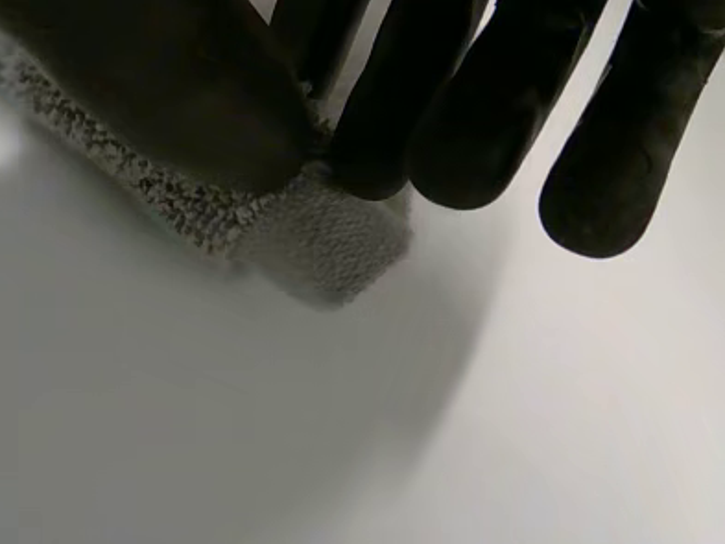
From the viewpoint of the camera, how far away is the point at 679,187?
1.070 feet

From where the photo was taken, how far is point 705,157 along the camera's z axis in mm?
375

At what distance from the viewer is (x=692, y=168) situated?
35.2 cm

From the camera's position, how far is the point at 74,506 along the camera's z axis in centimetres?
11.0
